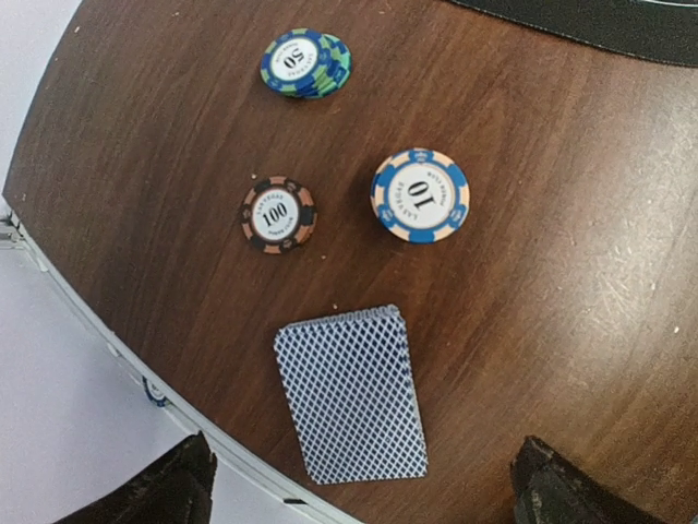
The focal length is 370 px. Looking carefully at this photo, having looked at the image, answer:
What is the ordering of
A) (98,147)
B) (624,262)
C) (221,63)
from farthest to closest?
1. (98,147)
2. (221,63)
3. (624,262)

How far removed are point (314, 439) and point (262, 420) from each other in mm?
46

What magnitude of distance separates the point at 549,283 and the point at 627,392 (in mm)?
79

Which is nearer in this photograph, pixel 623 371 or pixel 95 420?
pixel 623 371

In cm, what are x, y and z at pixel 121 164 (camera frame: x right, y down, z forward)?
(-17.3, -7.9, 22.3)

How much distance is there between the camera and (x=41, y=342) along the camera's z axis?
23.9 cm

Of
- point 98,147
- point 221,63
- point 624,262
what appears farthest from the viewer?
point 98,147

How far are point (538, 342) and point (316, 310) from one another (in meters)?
0.116

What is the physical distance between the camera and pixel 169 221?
0.213 meters

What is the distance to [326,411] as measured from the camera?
17.3 cm

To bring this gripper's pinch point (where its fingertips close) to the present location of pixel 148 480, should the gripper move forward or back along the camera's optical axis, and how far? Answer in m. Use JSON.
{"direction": "back", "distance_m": 0.028}

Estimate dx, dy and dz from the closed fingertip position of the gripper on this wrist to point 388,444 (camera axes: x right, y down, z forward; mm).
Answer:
(14, 31, 74)

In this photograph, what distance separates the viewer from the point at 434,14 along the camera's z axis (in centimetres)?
16.9

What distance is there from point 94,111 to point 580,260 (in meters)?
0.361

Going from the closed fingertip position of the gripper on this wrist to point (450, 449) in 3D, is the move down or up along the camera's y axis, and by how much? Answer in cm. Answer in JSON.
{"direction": "down", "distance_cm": 4.2}

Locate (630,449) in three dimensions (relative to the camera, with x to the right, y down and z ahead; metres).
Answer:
(0.156, 0.101, 0.154)

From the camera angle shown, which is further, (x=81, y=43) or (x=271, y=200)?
(x=81, y=43)

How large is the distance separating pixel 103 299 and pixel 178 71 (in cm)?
17.6

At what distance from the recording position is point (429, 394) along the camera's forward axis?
180 millimetres

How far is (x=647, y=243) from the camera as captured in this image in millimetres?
150

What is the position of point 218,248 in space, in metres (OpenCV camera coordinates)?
(-0.082, -0.014, 0.205)

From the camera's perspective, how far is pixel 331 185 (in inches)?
7.37

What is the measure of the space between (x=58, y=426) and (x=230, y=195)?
20.8 cm

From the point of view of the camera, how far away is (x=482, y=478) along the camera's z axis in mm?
175

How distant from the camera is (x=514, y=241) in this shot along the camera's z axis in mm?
168

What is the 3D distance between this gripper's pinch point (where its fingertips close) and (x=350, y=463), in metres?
0.091
